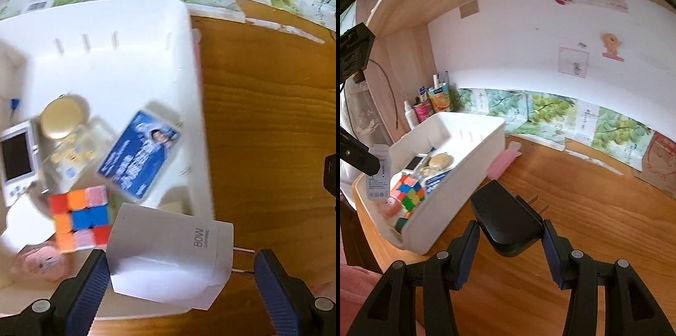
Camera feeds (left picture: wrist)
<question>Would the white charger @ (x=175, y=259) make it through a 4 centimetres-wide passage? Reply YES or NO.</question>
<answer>NO.</answer>
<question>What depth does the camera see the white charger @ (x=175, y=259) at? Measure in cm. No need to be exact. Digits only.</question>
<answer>11</answer>
